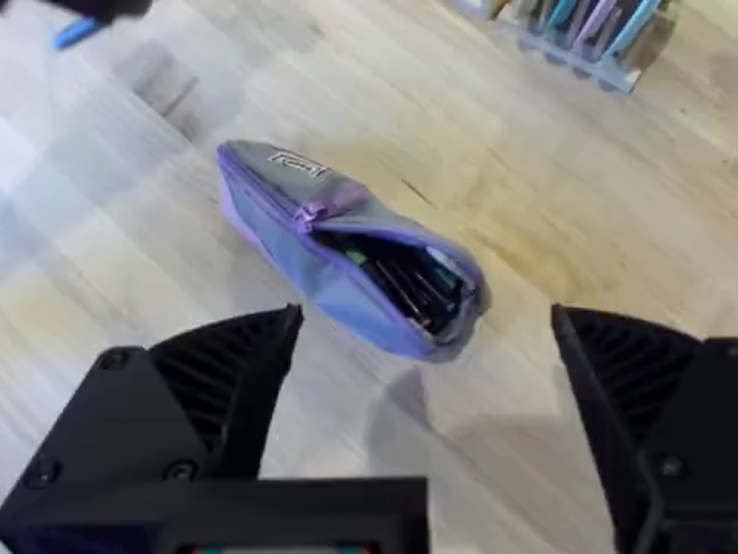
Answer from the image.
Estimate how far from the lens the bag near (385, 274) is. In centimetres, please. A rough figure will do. 38
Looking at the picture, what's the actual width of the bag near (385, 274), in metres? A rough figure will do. 0.09
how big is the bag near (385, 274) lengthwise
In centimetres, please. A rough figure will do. 21
